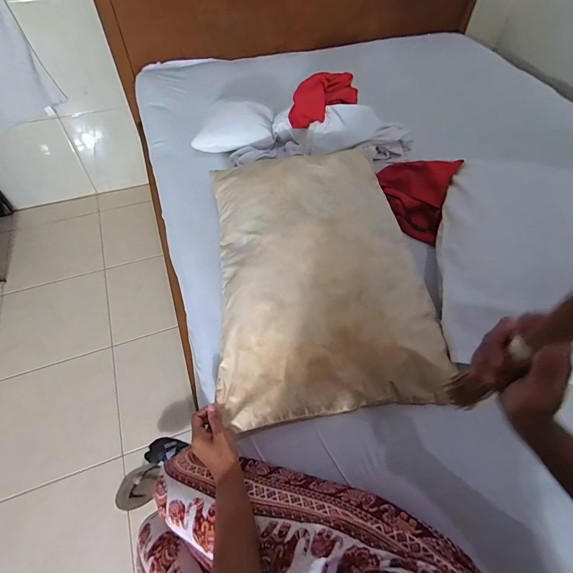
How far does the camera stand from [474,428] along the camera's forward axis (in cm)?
56.0

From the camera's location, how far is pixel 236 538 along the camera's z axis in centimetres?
43.5

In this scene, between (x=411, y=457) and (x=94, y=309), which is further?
(x=94, y=309)

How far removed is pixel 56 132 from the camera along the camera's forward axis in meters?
1.597

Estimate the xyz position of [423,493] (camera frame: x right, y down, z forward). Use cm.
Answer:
(22.1, 33.3, 55.3)

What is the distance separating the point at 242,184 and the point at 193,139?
36.8 cm

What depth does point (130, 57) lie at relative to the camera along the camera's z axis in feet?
4.572

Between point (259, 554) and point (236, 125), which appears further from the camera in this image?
point (236, 125)

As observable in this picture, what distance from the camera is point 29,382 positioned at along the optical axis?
1254 millimetres

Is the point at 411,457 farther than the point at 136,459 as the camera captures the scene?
No

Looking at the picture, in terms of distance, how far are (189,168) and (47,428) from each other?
987 mm

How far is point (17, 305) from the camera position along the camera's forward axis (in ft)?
4.726

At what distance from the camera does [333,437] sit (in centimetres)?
58.8

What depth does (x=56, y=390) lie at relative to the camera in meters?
1.237

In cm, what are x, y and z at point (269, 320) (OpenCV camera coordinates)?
(-2.9, 5.8, 58.8)

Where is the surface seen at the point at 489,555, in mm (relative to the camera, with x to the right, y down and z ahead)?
(299, 397, 507)

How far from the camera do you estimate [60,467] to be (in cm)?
108.8

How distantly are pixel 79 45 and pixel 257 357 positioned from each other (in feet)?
5.227

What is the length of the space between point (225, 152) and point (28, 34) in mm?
1028

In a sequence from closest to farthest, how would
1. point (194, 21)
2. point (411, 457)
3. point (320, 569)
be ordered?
point (320, 569)
point (411, 457)
point (194, 21)

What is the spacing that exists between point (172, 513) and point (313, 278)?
17.19 inches

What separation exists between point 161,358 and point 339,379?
894 mm

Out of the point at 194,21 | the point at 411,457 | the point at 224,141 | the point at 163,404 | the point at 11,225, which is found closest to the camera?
the point at 411,457
